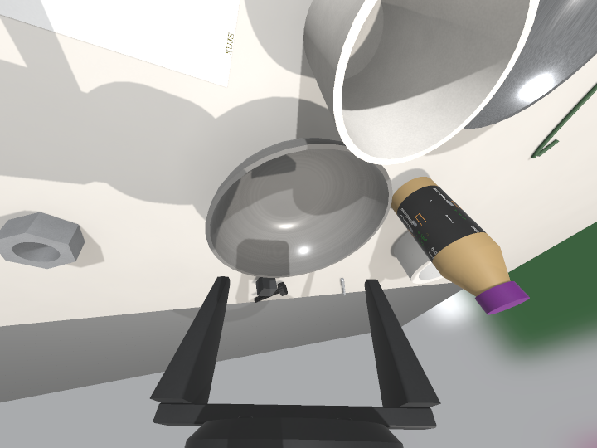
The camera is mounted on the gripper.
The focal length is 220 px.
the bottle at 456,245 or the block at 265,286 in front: The bottle.
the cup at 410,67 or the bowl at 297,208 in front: The cup.
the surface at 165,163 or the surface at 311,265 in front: The surface at 165,163.
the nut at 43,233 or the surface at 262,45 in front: The surface at 262,45.
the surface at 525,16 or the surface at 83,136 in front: The surface at 525,16.
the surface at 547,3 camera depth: 14 cm.
